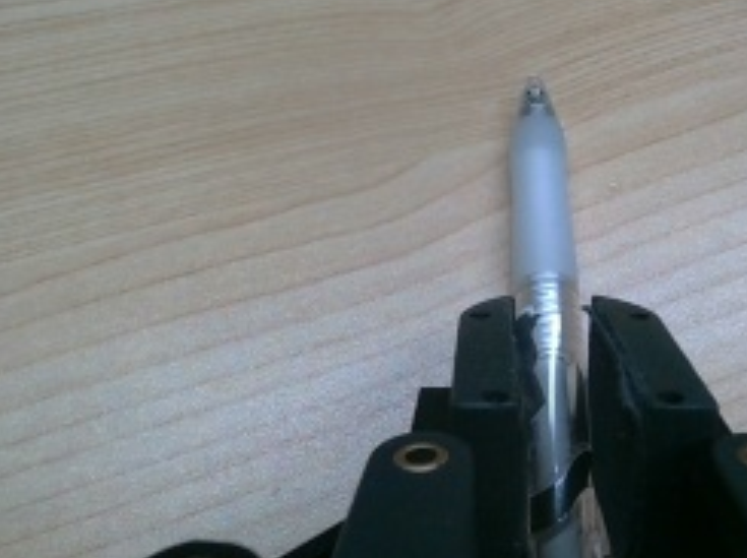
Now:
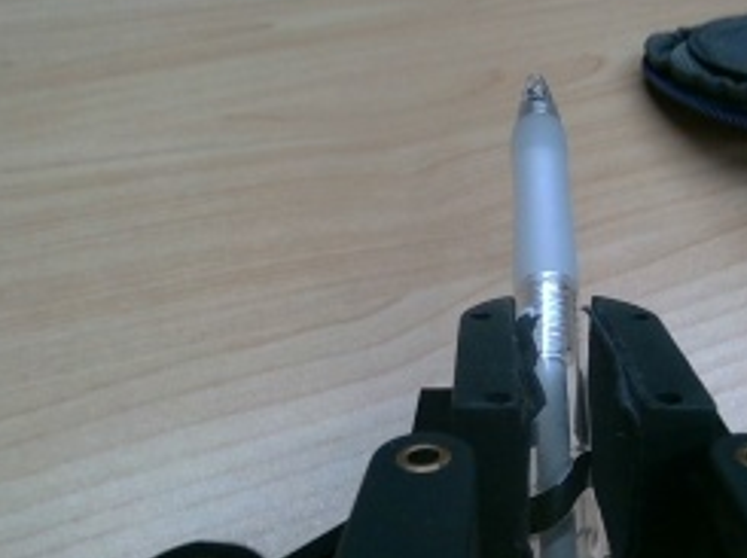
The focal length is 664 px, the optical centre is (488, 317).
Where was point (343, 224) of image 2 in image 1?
[343, 73]
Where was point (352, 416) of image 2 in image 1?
[358, 311]
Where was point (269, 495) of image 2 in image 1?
[257, 410]
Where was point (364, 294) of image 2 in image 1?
[371, 159]
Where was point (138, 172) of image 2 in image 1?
[91, 15]
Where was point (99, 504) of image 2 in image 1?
[48, 422]
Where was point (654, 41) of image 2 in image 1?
out of view
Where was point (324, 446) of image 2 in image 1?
[325, 349]
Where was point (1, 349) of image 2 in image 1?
out of view
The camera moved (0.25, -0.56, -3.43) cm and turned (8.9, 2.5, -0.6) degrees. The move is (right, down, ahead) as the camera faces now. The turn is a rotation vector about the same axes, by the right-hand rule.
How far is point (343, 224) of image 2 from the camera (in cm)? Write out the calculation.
Same point in image 1: (343, 73)
Lens distortion: small
Without the rotation = (343, 73) rotated by (-8.9, -2.5, 0.6) degrees = (321, 181)
Shift in y = 181 − 224 = -43 px
Pixels from centre = 181 − 317 = -136 px
Depth = (focal length × move down − pixels from centre × move ahead) ÷ shift = (664 × (-0.56) − (-136) × (-3.43)) ÷ (-43) = (-371.84 − 466.48) ÷ (-43) = -838.32 ÷ (-43) = 19.5 cm
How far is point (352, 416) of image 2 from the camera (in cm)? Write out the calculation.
Same point in image 1: (358, 311)
Lens distortion: small
Without the rotation = (358, 311) rotated by (-8.9, -2.5, 0.6) degrees = (326, 414)
Shift in x = 326 − 352 = -26 px
Pixels from centre = 326 − 488 = -162 px
Depth = (focal length × move right − pixels from centre × move ahead) ÷ shift = (664 × 0.25 − (-162) × (-3.43)) ÷ (-26) = (166 − 555.66) ÷ (-26) = -389.66 ÷ (-26) = 15.0 cm
